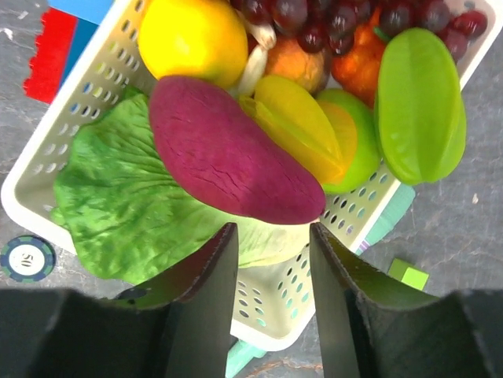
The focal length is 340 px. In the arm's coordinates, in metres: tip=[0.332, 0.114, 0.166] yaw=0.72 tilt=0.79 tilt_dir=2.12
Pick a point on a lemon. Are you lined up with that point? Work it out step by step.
Lemon: pixel (192, 33)
Going straight down, the gripper lands at: (273, 228)
Offset right in the image ≈ -0.036 m
Offset up in the image ≈ 0.098 m
Image right, in the arm's axes = (cos(yaw), sin(yaw)) = (cos(0.72), sin(0.72)) = (0.752, 0.659)
Image up, in the arm's axes = (-sin(yaw), cos(yaw)) = (-0.659, 0.752)
Move = offset right · image right + offset up · image up = -0.036 · (0.752, 0.659) + 0.098 · (-0.659, 0.752) = (-0.092, 0.050) m
Goal = tip + move = (0.332, 0.114) + (-0.092, 0.050) = (0.240, 0.164) m
Length of the move = √((-0.092)² + 0.050²) = 0.105 m
Lined up (within 0.02 m)? 0.105 ≥ 0.02, so no
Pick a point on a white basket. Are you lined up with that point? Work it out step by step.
White basket: pixel (273, 314)
Going straight down, the gripper lands at: (273, 228)
Offset right in the image ≈ 0.017 m
Offset up in the image ≈ -0.094 m
Image right, in the arm's axes = (cos(yaw), sin(yaw)) = (cos(0.72), sin(0.72)) = (0.752, 0.659)
Image up, in the arm's axes = (-sin(yaw), cos(yaw)) = (-0.659, 0.752)
Move = offset right · image right + offset up · image up = 0.017 · (0.752, 0.659) + (-0.094) · (-0.659, 0.752) = (0.075, -0.059) m
Goal = tip + move = (0.332, 0.114) + (0.075, -0.059) = (0.407, 0.055) m
Length of the move = √(0.075² + (-0.059)²) = 0.095 m
Lined up (within 0.02 m)? 0.095 ≥ 0.02, so no
